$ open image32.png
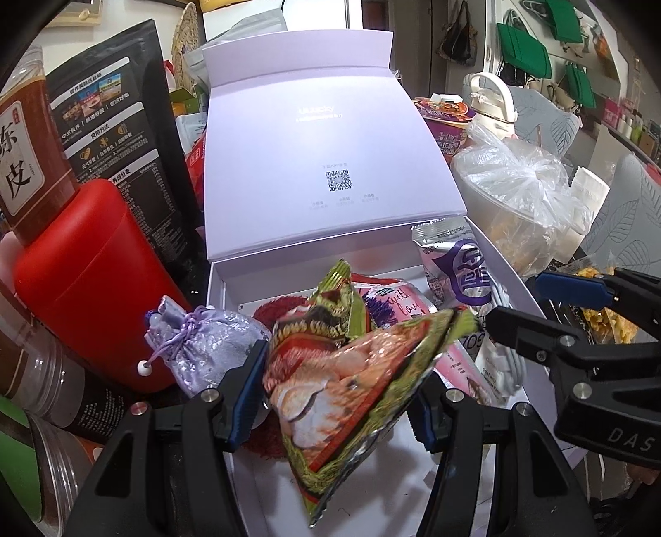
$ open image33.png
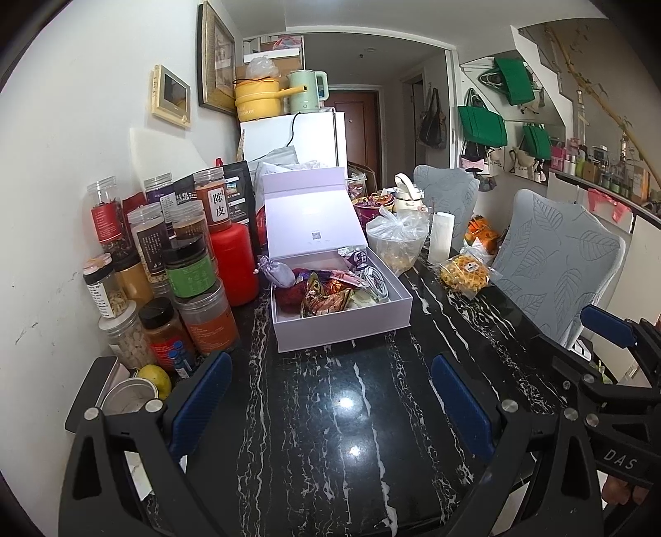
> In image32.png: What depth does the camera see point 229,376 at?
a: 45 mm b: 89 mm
b
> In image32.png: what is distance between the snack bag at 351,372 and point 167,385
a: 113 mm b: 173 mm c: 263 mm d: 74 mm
b
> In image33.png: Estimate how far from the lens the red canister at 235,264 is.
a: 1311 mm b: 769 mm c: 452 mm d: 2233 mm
c
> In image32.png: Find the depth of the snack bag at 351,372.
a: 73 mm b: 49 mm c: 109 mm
a
